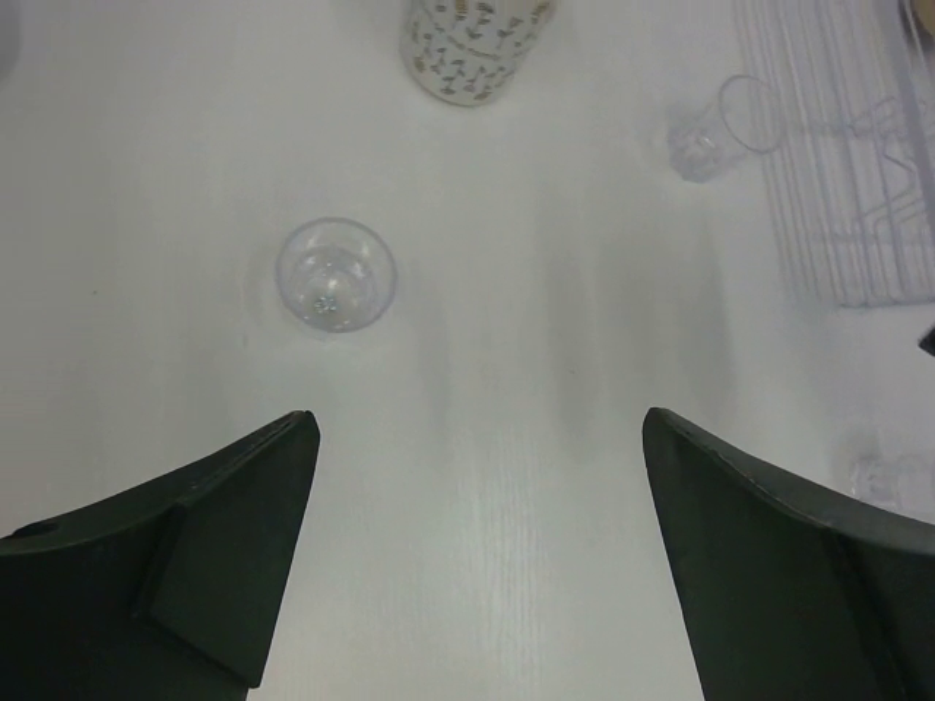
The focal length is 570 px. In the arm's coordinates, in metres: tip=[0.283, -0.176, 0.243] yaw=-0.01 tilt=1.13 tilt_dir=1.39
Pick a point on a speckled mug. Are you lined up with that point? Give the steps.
Speckled mug: pixel (465, 47)
Where the gripper would land if lowered straight down: (357, 459)
Offset right in the image ≈ 0.045 m
Offset up in the image ≈ 0.255 m
Image right, in the arm's axes = (cos(yaw), sin(yaw)) = (cos(-0.01), sin(-0.01)) = (1.000, -0.010)
Image up, in the arm's axes = (-sin(yaw), cos(yaw)) = (0.010, 1.000)
Move = offset right × image right + offset up × image up = 0.045 × (1.000, -0.010) + 0.255 × (0.010, 1.000) = (0.048, 0.255) m
Target = tip + move = (0.283, -0.176) + (0.048, 0.255) = (0.331, 0.079) m
Length of the move = √(0.048² + 0.255²) = 0.259 m
Lined up (within 0.02 m)? 0.259 ≥ 0.02, so no
